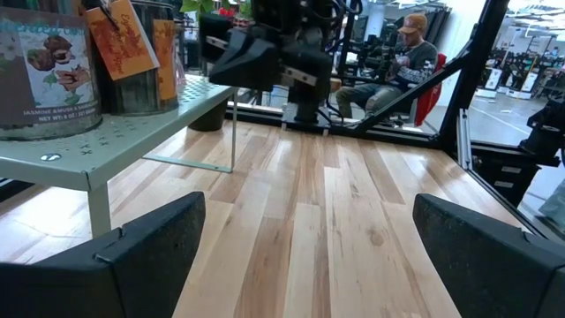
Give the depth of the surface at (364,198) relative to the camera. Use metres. 0.480m from the camera.
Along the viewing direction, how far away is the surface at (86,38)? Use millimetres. About 201mm from the camera.
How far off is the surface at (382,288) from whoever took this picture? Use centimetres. 30.5cm, roughly.
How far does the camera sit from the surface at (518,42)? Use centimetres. That's 342.5cm.
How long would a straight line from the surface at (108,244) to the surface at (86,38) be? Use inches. roughly 7.8in
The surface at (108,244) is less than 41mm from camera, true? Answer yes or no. no
